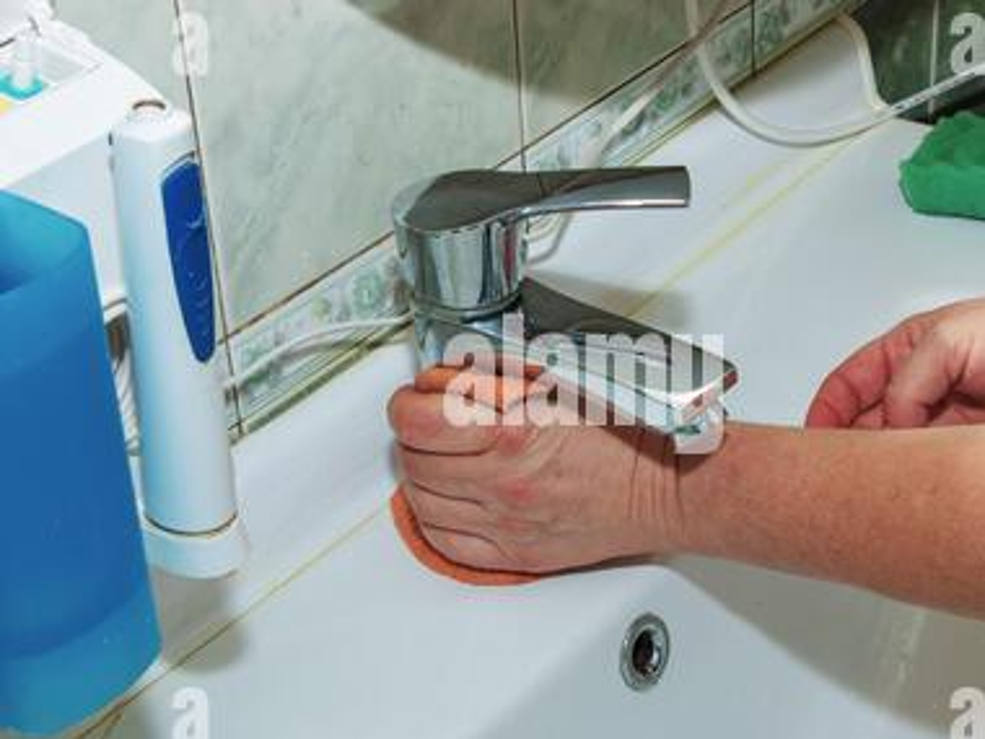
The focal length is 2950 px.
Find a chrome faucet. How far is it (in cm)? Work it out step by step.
Pixel: (540, 317)
Edges: (403, 193), (721, 418)
Span in pixels = sqrt((721 - 403)**2 + (418 - 193)**2) = 390 px
True span ~ 14.6 cm
Depth = focal length * true span / span in pixels = 2950 * 14.6 / 390 = 110.4 cm
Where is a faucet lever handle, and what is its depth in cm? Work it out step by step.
Pixel: (493, 226)
Edges: (405, 260), (685, 169)
Span in pixels = sqrt((685 - 405)**2 + (260 - 169)**2) = 294 px
True span ~ 11.0 cm
Depth = focal length * true span / span in pixels = 2950 * 11.0 / 294 = 110.4 cm
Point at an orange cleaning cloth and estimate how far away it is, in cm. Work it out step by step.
Pixel: (410, 519)
Edges: (449, 576), (462, 372)
Span in pixels = sqrt((462 - 449)**2 + (576 - 372)**2) = 204 px
True span ~ 8.2 cm
Depth = focal length * true span / span in pixels = 2950 * 8.2 / 204 = 118.6 cm
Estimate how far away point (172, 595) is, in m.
1.134
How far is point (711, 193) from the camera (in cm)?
135.4
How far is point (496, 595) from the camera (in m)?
1.174
